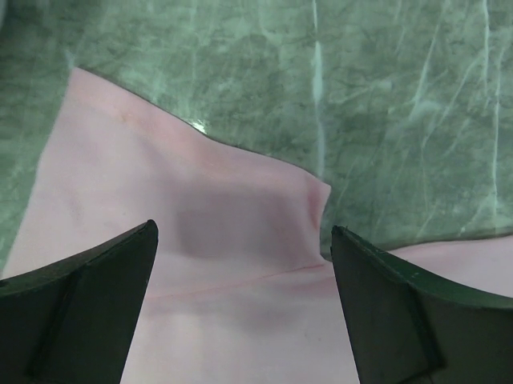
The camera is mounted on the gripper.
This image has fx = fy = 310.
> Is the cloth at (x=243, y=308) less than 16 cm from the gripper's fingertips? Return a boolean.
true
